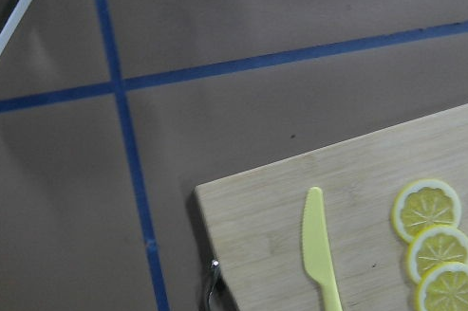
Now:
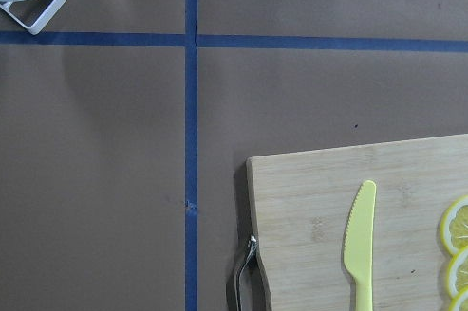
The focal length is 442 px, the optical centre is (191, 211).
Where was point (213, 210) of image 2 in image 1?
[171, 243]
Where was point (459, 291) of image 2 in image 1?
[422, 276]
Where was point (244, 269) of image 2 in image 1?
[212, 293]
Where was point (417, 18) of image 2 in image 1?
[330, 23]
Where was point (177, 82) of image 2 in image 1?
[113, 128]
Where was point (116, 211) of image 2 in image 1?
[78, 263]
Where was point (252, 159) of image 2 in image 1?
[199, 188]
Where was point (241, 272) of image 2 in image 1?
[210, 297]
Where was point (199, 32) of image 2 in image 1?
[124, 77]
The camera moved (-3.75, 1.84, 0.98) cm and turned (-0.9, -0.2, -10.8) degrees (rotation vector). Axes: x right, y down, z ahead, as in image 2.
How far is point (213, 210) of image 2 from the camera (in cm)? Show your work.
Match in image 1: (171, 243)
Lens distortion: small
Corrected for the turn = (171, 243) rotated by (0.9, 0.2, 10.8) degrees = (168, 232)
Parallax in x = 168 - 213 = -45 px
Pixels from centre = 168 - 191 = -23 px
Depth = (focal length * move right - pixels from centre * move ahead) / parallax = (442 * (-3.75) - (-23) * 0.98) / (-45) = (-1657.5 - (-22.54)) / (-45) = -1634.96 / (-45) = 36.3 cm
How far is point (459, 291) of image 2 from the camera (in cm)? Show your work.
Match in image 1: (422, 276)
Lens distortion: small
Corrected for the turn = (422, 276) rotated by (0.9, 0.2, 10.8) degrees = (408, 311)
Parallax in x = 408 - 459 = -51 px
Pixels from centre = 408 - 191 = 217 px
Depth = (focal length * move right - pixels from centre * move ahead) / parallax = (442 * (-3.75) - 217 * 0.98) / (-51) = (-1657.5 - 212.66) / (-51) = -1870.16 / (-51) = 36.7 cm
